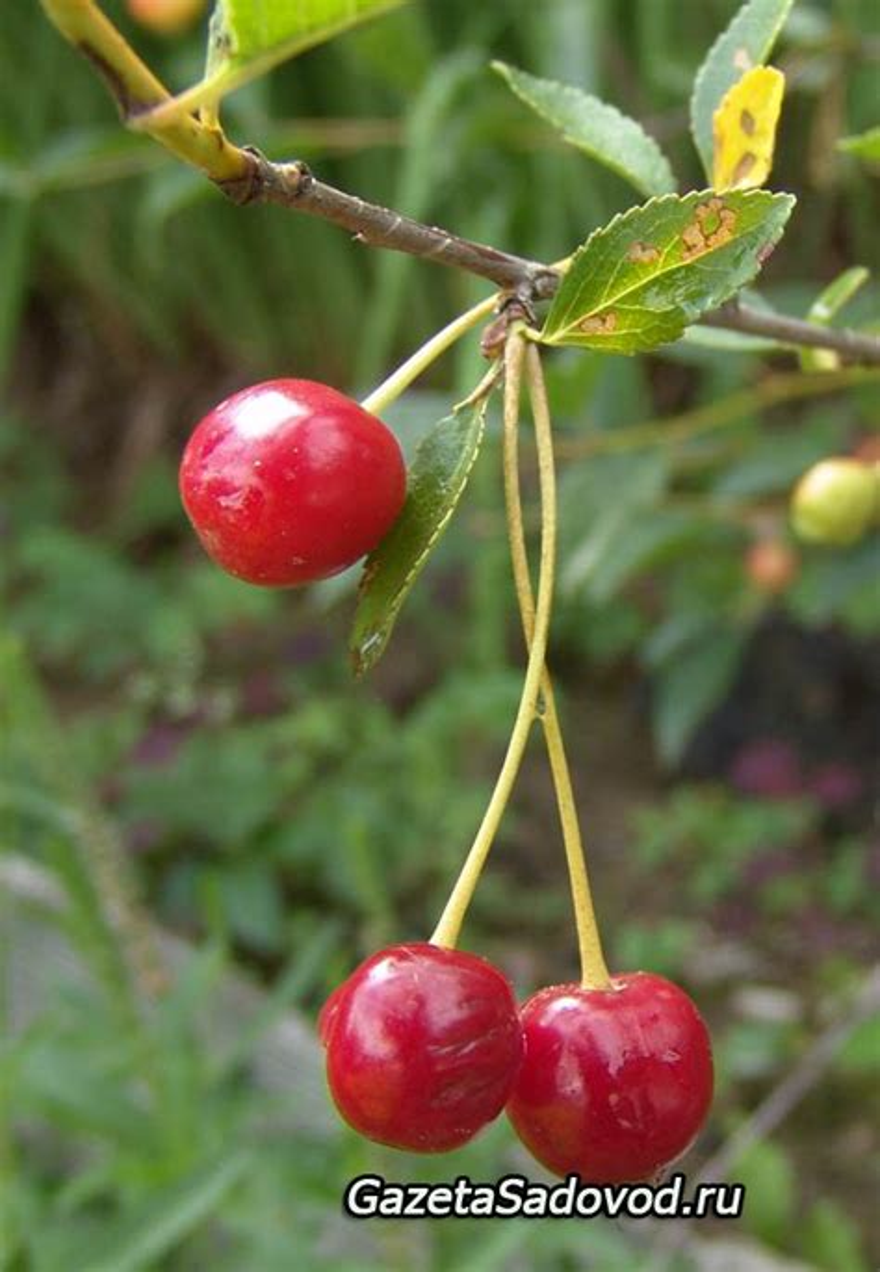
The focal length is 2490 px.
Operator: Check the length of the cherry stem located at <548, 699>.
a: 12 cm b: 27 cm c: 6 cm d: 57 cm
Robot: c
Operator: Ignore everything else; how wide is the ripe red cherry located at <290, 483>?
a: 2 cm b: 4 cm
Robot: a
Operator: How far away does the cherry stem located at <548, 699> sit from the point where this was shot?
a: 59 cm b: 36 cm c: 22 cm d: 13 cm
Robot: c
